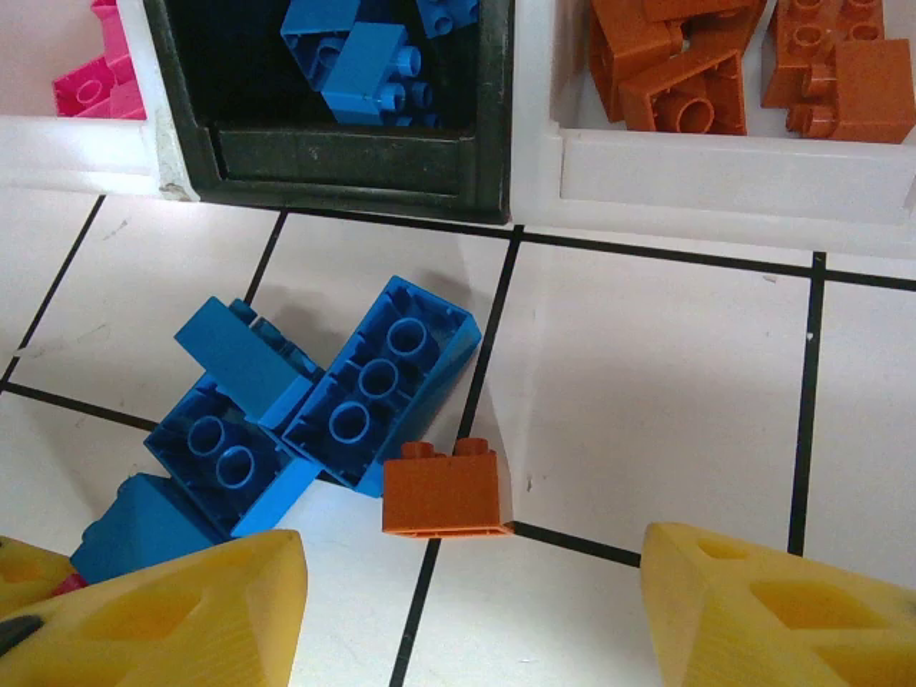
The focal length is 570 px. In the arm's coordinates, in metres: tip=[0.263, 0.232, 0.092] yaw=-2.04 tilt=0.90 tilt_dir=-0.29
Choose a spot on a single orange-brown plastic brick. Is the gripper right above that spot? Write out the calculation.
Single orange-brown plastic brick: at (447, 491)
Going straight down, the gripper lands at: (529, 576)
Error right in the image ≈ -0.016 m
Error up in the image ≈ 0.020 m
Image right, in the arm's axes = (cos(yaw), sin(yaw)) = (cos(-2.04), sin(-2.04)) = (-0.452, -0.892)
Image up, in the arm's axes = (-sin(yaw), cos(yaw)) = (0.892, -0.452)
Move = error right · image right + error up · image up = -0.016 · (-0.452, -0.892) + 0.020 · (0.892, -0.452) = (0.025, 0.005) m
Goal = tip + move = (0.263, 0.232) + (0.025, 0.005) = (0.288, 0.237) m
Length of the move = √(0.025² + 0.005²) = 0.025 m
Lined up (within 0.02 m)? 0.025 ≥ 0.02, so no
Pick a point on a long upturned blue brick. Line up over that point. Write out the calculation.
Long upturned blue brick: at (375, 391)
Going straight down, the gripper lands at: (529, 576)
Error right in the image ≈ -0.042 m
Error up in the image ≈ 0.055 m
Image right, in the arm's axes = (cos(yaw), sin(yaw)) = (cos(-2.04), sin(-2.04)) = (-0.452, -0.892)
Image up, in the arm's axes = (-sin(yaw), cos(yaw)) = (0.892, -0.452)
Move = error right · image right + error up · image up = -0.042 · (-0.452, -0.892) + 0.055 · (0.892, -0.452) = (0.068, 0.013) m
Goal = tip + move = (0.263, 0.232) + (0.068, 0.013) = (0.331, 0.245) m
Length of the move = √(0.068² + 0.013²) = 0.069 m
Lined up before the move (within 0.02 m)? 0.069 ≥ 0.02, so no
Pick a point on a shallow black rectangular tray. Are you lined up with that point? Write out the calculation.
Shallow black rectangular tray: at (359, 150)
Going straight down, the gripper lands at: (529, 576)
Error right in the image ≈ -0.042 m
Error up in the image ≈ 0.129 m
Image right, in the arm's axes = (cos(yaw), sin(yaw)) = (cos(-2.04), sin(-2.04)) = (-0.452, -0.892)
Image up, in the arm's axes = (-sin(yaw), cos(yaw)) = (0.892, -0.452)
Move = error right · image right + error up · image up = -0.042 · (-0.452, -0.892) + 0.129 · (0.892, -0.452) = (0.134, -0.021) m
Goal = tip + move = (0.263, 0.232) + (0.134, -0.021) = (0.397, 0.211) m
Length of the move = √(0.134² + (-0.021)²) = 0.136 m
Lined up (within 0.02 m)? 0.136 ≥ 0.02, so no
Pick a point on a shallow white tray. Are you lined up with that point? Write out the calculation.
Shallow white tray: at (72, 150)
Going straight down, the gripper lands at: (529, 576)
Error right in the image ≈ -0.165 m
Error up in the image ≈ 0.157 m
Image right, in the arm's axes = (cos(yaw), sin(yaw)) = (cos(-2.04), sin(-2.04)) = (-0.452, -0.892)
Image up, in the arm's axes = (-sin(yaw), cos(yaw)) = (0.892, -0.452)
Move = error right · image right + error up · image up = -0.165 · (-0.452, -0.892) + 0.157 · (0.892, -0.452) = (0.215, 0.076) m
Goal = tip + move = (0.263, 0.232) + (0.215, 0.076) = (0.478, 0.308) m
Length of the move = √(0.215² + 0.076²) = 0.228 m
Lined up (within 0.02 m)? 0.228 ≥ 0.02, so no
